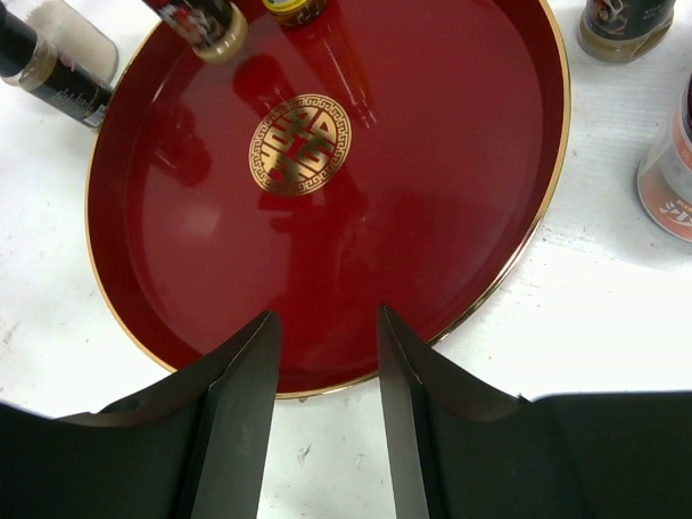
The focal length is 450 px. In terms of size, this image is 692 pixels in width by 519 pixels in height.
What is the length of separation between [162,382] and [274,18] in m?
0.299

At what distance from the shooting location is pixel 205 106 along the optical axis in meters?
0.316

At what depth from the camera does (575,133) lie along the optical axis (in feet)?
0.742

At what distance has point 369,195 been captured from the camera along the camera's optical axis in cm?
25.2

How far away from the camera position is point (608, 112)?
0.223 m

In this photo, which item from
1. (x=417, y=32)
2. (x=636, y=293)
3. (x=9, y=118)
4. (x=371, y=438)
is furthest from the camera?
(x=9, y=118)

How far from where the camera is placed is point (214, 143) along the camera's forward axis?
0.304 m

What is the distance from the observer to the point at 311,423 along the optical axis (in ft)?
0.781

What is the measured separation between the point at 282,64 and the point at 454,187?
151 mm

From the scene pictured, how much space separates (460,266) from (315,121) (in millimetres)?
129

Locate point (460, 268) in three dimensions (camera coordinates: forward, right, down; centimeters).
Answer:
(22.3, 5.7, 0.4)

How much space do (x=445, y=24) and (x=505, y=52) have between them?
0.043 meters

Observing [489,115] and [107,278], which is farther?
[107,278]

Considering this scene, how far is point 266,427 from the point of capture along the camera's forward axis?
12.0 cm

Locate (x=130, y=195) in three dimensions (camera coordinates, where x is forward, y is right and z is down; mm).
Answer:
(320, -156, -46)

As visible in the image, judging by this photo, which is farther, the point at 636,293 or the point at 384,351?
the point at 636,293

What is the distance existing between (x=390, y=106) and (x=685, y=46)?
14.7 cm

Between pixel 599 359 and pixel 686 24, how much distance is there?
6.70 inches

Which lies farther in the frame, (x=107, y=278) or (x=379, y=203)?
(x=107, y=278)

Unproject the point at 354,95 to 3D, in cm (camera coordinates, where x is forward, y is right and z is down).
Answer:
(27.3, 0.5, -10.0)

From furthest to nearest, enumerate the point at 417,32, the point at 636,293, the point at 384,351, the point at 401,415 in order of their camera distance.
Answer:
1. the point at 417,32
2. the point at 636,293
3. the point at 384,351
4. the point at 401,415

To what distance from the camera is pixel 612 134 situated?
220 millimetres

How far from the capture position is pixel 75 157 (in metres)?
0.360
